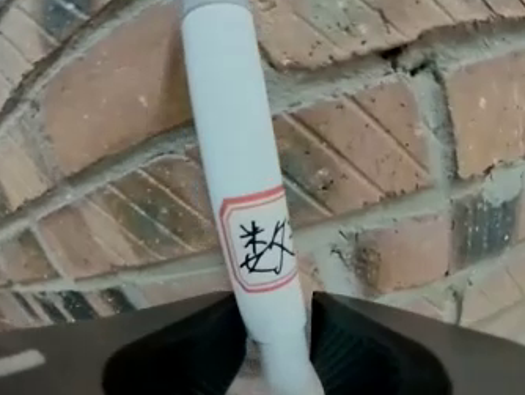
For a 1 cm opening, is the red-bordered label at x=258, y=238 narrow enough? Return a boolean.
false
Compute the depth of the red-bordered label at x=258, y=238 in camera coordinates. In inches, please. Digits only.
2.8
